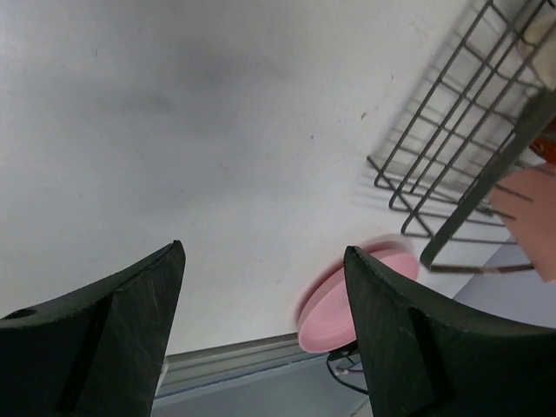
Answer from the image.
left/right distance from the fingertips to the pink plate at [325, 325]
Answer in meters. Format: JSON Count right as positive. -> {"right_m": 0.076}
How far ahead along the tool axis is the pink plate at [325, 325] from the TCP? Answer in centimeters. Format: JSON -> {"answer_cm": 10.8}
